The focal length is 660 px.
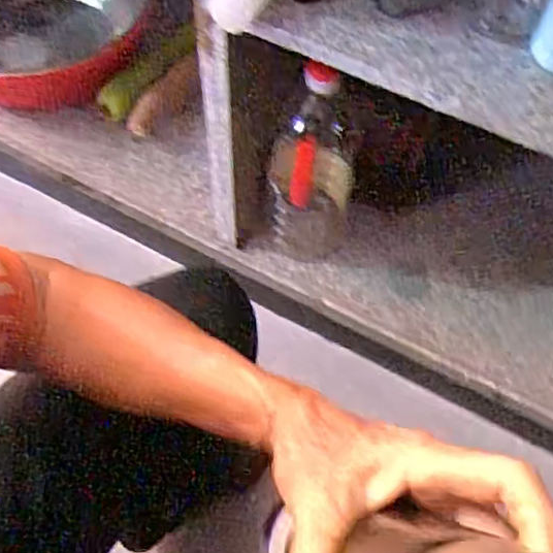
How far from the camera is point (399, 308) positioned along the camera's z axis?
839mm

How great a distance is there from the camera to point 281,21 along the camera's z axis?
21.93 inches

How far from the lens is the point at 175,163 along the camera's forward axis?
3.062 ft

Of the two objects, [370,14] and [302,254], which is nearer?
[370,14]

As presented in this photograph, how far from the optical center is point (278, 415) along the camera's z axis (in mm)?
311

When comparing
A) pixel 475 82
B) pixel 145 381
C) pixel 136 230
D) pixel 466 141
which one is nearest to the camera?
pixel 145 381

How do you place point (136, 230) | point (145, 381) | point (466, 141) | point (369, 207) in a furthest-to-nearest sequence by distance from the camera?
point (136, 230) > point (369, 207) > point (466, 141) > point (145, 381)

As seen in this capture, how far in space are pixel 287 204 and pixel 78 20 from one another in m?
0.54

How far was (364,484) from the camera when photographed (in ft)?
0.91

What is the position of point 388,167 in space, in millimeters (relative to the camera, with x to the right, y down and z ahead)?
(129, -125, 763)

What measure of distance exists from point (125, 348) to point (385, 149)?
0.48 metres

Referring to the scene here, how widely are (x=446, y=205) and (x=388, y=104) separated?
16.3 centimetres

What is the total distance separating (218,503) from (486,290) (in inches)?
16.82

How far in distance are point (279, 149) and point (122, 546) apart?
47.1 centimetres

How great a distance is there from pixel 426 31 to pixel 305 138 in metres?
0.21

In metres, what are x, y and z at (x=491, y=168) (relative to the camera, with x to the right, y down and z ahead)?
(0.243, -0.121, 0.748)

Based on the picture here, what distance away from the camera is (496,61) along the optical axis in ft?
1.76

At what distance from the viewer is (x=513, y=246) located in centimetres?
81.3

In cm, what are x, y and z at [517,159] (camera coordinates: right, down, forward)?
(26.7, -13.0, 73.5)

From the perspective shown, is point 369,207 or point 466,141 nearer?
point 466,141

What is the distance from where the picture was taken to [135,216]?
36.76 inches

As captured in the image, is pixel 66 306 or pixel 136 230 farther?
pixel 136 230

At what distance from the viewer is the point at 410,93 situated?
52.6 centimetres
